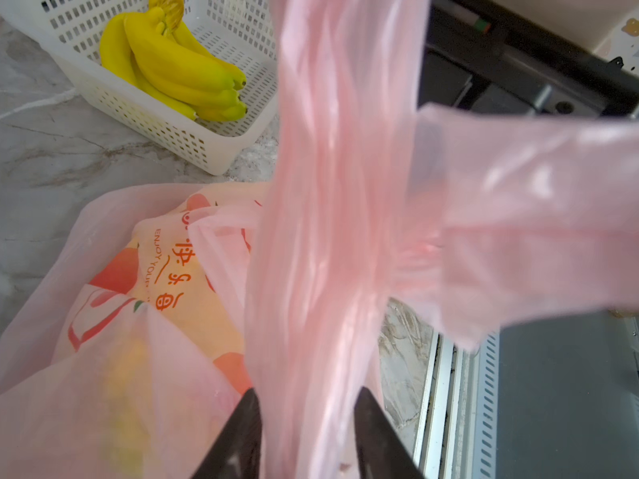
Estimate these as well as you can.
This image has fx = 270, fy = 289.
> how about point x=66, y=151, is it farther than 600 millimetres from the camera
No.
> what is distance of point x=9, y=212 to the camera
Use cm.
It's 26.1 centimetres away.
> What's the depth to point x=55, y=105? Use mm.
About 327 millimetres from the camera.
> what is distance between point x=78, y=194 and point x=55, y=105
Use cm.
I get 12.7 centimetres.
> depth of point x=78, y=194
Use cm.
It's 29.5 centimetres away.
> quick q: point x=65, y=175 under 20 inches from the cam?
Yes.
